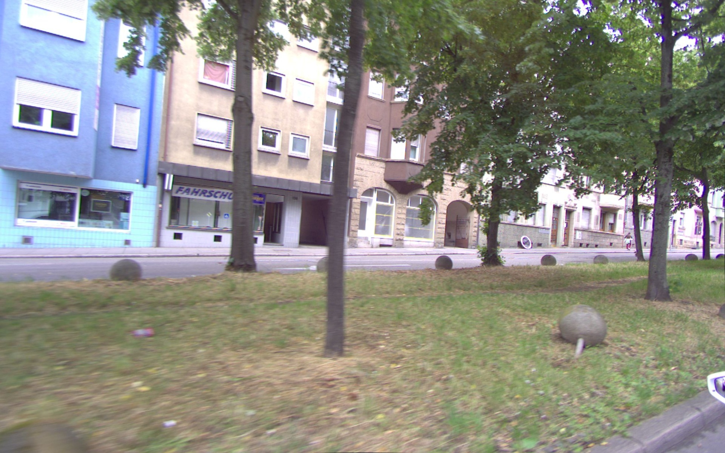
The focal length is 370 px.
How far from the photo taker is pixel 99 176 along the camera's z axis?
1449cm

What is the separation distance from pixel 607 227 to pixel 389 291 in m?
35.3

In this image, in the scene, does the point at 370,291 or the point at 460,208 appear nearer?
the point at 370,291

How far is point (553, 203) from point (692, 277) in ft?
69.0

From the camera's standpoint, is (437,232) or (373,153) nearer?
(373,153)

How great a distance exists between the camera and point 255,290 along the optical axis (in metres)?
5.89

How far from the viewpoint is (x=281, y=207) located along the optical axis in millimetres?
18680

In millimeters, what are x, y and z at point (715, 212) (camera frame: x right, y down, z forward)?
(42719, -1954, 45388)

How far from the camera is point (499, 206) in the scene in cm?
742

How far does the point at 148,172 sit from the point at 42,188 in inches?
140

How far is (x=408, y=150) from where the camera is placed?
2118cm

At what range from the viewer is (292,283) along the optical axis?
6450 mm

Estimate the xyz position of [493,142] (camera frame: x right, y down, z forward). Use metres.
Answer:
(3.05, -1.99, 8.82)

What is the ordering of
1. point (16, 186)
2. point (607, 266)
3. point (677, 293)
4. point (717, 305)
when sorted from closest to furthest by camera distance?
point (717, 305), point (677, 293), point (607, 266), point (16, 186)

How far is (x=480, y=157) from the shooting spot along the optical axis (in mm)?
7151

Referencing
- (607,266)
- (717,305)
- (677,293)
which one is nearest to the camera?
(717,305)

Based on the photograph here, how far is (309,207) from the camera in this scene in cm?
2450

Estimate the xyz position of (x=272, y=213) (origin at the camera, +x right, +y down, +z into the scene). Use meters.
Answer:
(-5.00, -0.81, 19.91)

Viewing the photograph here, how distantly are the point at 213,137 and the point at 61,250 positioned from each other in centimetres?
710

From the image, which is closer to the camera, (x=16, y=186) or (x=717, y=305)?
(x=717, y=305)

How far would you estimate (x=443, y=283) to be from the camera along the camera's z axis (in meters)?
7.15

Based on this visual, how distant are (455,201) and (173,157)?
18.2 m

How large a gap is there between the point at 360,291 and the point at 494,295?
7.56ft
